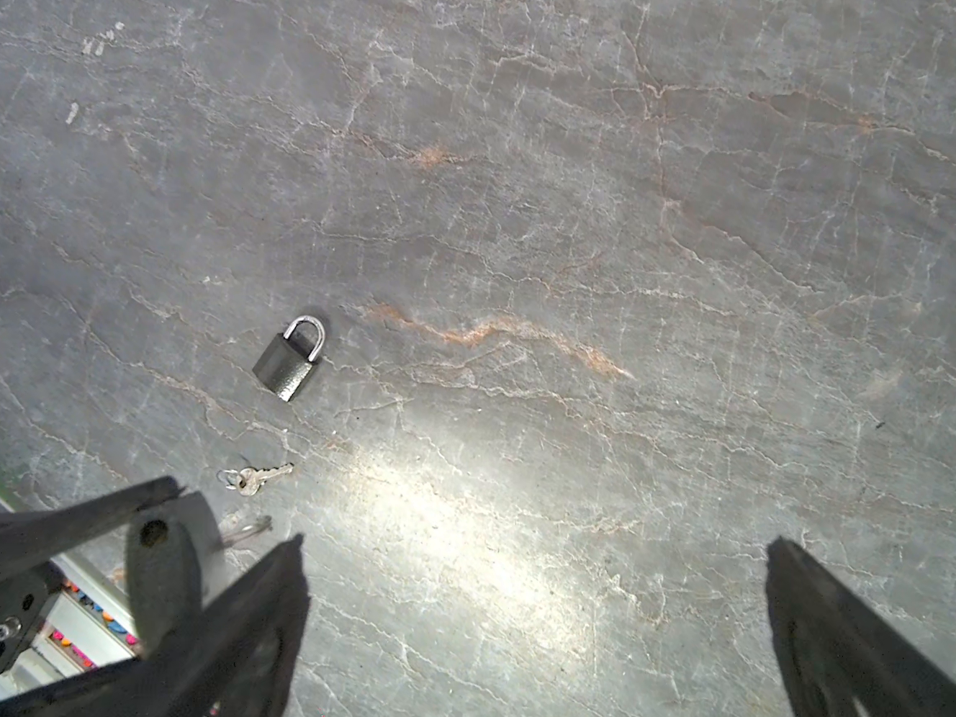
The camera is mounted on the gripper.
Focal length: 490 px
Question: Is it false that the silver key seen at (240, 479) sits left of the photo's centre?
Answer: No

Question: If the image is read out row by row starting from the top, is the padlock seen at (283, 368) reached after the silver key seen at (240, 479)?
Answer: No

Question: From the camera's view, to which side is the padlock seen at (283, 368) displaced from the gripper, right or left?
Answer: Left

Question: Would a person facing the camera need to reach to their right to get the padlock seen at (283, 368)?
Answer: Yes

